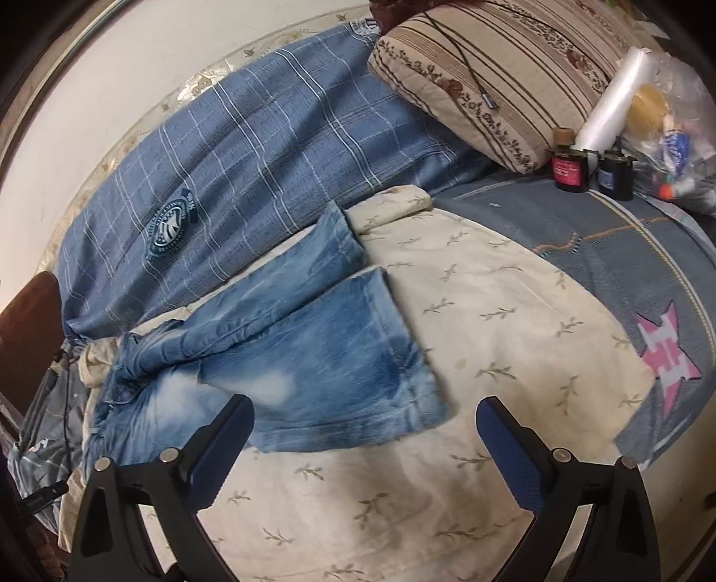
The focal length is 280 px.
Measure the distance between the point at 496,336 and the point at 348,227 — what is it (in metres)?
0.191

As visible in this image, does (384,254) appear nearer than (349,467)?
No

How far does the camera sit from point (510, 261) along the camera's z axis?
21.4 cm

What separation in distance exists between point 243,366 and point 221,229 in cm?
31.9

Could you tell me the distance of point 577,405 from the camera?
12.1cm

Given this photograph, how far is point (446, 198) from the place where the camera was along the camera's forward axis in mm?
362

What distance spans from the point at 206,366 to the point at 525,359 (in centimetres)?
30.8

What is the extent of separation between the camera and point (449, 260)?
0.816 feet

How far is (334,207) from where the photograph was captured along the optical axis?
0.348m

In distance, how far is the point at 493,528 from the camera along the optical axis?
0.335ft

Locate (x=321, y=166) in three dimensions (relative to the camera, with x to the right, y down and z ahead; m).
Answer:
(-0.069, -0.250, 0.413)

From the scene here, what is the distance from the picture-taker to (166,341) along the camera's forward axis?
11.90 inches

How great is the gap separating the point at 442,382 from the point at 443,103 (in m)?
0.359

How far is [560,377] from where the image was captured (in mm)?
136

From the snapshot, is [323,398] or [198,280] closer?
[323,398]

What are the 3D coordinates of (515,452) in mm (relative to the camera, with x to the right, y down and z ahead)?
(50, 45, 72)

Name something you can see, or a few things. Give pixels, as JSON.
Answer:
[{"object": "plastic bag", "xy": [662, 112]}, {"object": "striped pillow", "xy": [492, 75]}]

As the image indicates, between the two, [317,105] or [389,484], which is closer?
[389,484]
